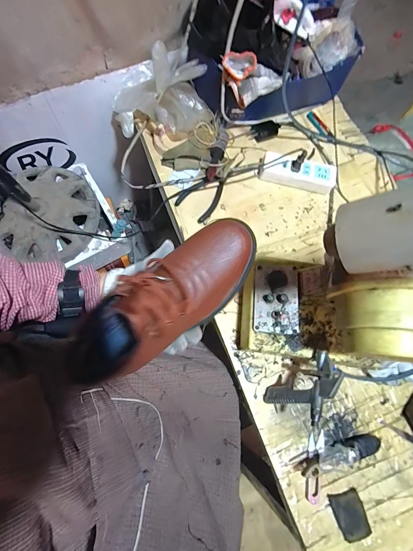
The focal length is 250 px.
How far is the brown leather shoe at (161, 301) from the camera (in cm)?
30.3
